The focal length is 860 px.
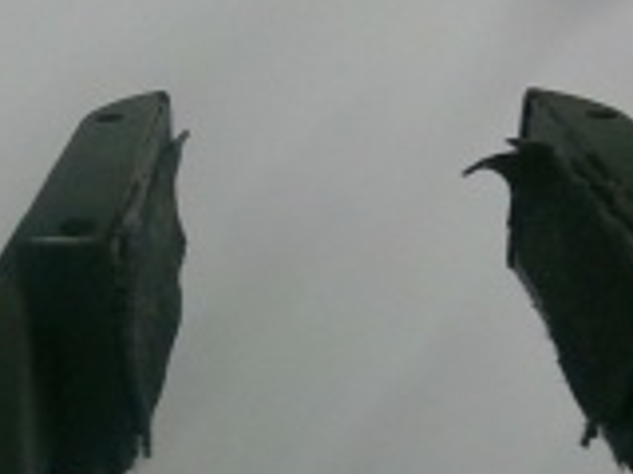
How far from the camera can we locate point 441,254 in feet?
0.67

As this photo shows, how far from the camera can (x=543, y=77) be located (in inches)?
8.88

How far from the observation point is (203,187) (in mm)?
200

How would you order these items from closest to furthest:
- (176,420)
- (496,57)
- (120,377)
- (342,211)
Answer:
(120,377) < (176,420) < (342,211) < (496,57)

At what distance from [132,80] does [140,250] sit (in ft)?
0.44

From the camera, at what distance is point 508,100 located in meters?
0.22

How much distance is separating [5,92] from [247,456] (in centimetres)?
10.1

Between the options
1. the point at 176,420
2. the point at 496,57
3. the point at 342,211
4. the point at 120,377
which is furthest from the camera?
the point at 496,57

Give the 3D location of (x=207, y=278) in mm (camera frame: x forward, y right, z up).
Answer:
(193, -25, -9)

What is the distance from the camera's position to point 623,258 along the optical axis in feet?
0.27

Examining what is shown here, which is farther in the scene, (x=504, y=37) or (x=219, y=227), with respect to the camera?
(x=504, y=37)

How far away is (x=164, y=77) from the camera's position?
208 mm

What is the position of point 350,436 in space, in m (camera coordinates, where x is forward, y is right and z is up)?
(0.186, 0.007, -0.042)

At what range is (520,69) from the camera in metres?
0.23

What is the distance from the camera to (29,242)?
0.08 m

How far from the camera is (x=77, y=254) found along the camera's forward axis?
0.08m

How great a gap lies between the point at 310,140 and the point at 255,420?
0.07 meters

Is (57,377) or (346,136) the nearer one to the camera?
(57,377)

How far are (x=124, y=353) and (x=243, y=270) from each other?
0.383 ft

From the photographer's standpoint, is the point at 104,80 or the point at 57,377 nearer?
the point at 57,377

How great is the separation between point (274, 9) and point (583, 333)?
0.496 ft

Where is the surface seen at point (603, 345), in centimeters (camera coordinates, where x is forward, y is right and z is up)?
(8.7, 2.8, -1.1)
